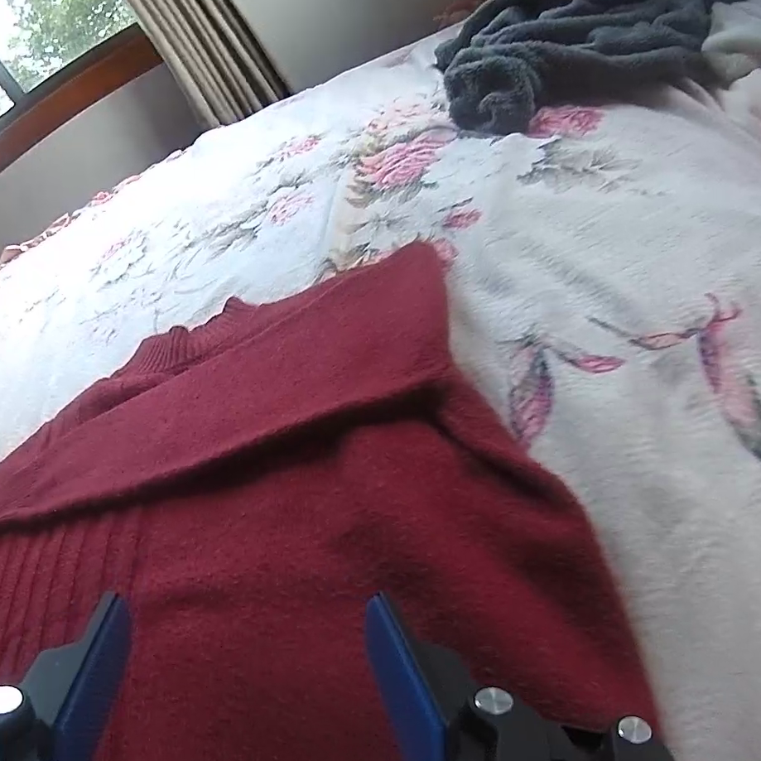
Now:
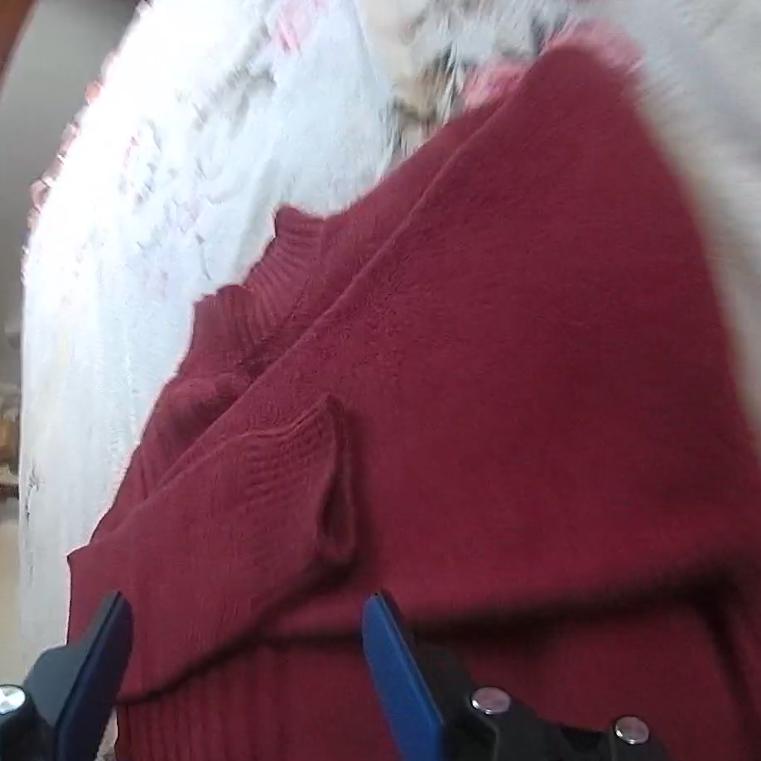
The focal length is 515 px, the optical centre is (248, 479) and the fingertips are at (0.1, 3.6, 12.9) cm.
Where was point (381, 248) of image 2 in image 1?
[290, 313]
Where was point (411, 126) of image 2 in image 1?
[329, 272]
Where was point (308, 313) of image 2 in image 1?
[233, 343]
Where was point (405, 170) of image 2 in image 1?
[317, 286]
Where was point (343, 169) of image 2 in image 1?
[281, 287]
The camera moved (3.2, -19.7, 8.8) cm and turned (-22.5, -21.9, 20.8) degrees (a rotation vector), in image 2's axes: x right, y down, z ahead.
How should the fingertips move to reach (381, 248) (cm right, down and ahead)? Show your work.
Same point in image 1: (290, 313)
Lens distortion: large, but it mostly cancels out here
Corrected for the turn = (290, 313) rotated by (22.5, 21.9, -20.8) degrees = (408, -41)
Shift in y = -41 − 248 = -289 px
Pixels from centre = -41 − 479 = -520 px
Depth = (focal length × move down − pixels from centre × move ahead) / shift = (515 × (-19.7) − (-520) × 8.8) / (-289) = (-10145.5 − (-4576)) / (-289) = -5569.5 / (-289) = 19.3 cm
Right of the camera ≈ 5.6 cm
Down from the camera ≈ -9.6 cm
From the fingertips = (right, down, depth) − fingertips = (5.6, -9.6, 19.3) − (0.1, 3.6, 12.9) = (5.5, -13.2, 6.4) cm
Would the fingertips close on that exact spot? no
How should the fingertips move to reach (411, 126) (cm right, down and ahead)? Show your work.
Same point in image 1: (329, 272)
Lens distortion: too large to triangulate
Depth by eye ≈ 19.4 cm
Right of the camera ≈ 7.8 cm
Down from the camera ≈ -17.0 cm
From the fingertips = (right, down, depth) − fingertips = (7.8, -17.0, 19.4) − (0.1, 3.6, 12.9) = (7.7, -20.6, 6.5) cm
Would the fingertips close on that exact spot? no
